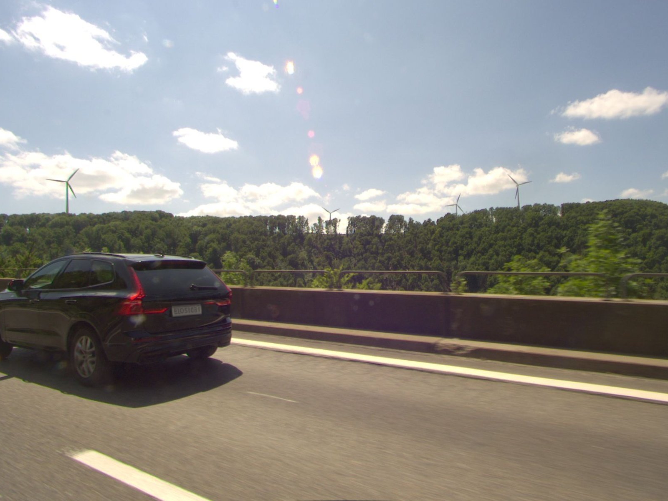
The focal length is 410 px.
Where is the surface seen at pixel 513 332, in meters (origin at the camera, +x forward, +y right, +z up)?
(6.57, 2.92, -1.27)

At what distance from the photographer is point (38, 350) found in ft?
19.4

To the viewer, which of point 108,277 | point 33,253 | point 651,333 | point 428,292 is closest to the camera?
point 108,277

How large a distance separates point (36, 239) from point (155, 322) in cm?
2758

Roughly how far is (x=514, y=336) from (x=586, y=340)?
39.5 inches

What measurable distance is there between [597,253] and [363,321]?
6832 mm

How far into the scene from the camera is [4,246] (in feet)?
93.1

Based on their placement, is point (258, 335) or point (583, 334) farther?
point (258, 335)

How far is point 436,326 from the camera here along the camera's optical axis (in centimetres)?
725

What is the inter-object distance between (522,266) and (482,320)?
425 inches

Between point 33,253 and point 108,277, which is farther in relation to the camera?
point 33,253

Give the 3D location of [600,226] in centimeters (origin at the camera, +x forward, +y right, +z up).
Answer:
(1069, 706, 60)

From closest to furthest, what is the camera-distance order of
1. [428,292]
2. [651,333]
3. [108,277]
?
[108,277] < [651,333] < [428,292]

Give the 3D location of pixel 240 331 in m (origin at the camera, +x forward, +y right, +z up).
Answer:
(5.70, -1.30, -1.08)

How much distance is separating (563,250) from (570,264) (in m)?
0.64

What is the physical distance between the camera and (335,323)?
8423 mm

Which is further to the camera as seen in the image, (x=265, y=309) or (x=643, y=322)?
(x=265, y=309)

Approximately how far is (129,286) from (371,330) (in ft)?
14.6

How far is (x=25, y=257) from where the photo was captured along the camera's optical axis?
2886 cm

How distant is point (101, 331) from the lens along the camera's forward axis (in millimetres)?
4970

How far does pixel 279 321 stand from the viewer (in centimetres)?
919

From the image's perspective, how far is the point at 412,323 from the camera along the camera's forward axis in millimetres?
7510

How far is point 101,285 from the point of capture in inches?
203
